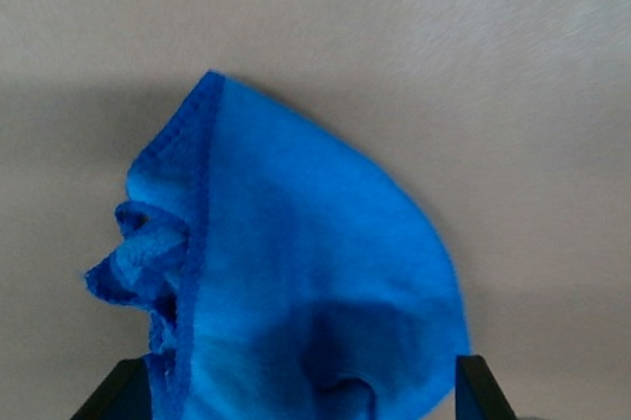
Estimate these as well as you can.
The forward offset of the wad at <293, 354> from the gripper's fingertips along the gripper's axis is 1.9 centimetres.
